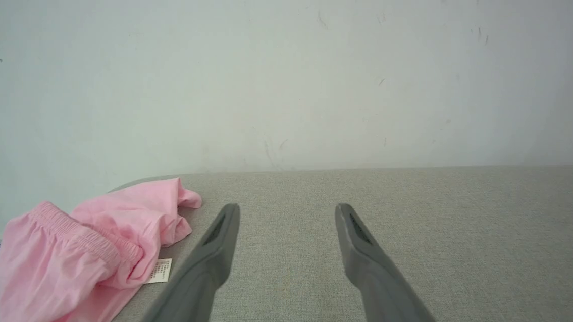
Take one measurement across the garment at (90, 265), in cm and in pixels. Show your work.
True span ≈ 12.8 cm
Opposite edges: (30, 211), (129, 299)
Span in the image = √((129 − 30)² + (299 − 211)²) = 132 px
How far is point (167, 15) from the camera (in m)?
0.428
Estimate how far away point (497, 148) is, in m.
0.553
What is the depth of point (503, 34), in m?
0.426
